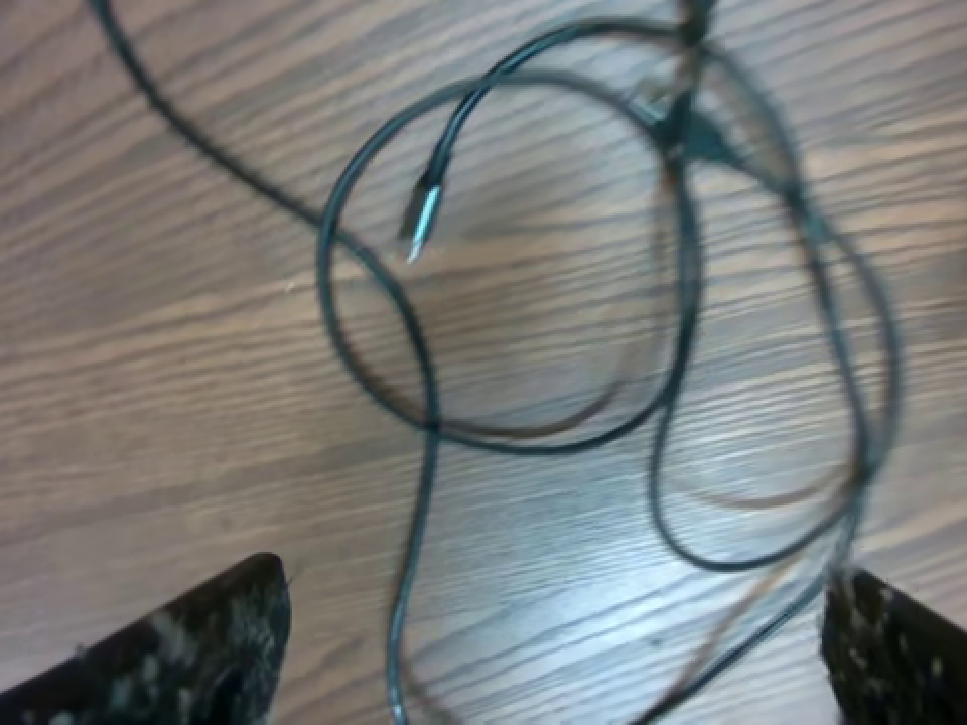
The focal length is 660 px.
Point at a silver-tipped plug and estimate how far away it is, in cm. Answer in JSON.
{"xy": [428, 194], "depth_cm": 24.7}
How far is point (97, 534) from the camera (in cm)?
28.4
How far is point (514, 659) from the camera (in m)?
0.305
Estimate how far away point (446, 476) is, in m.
0.280
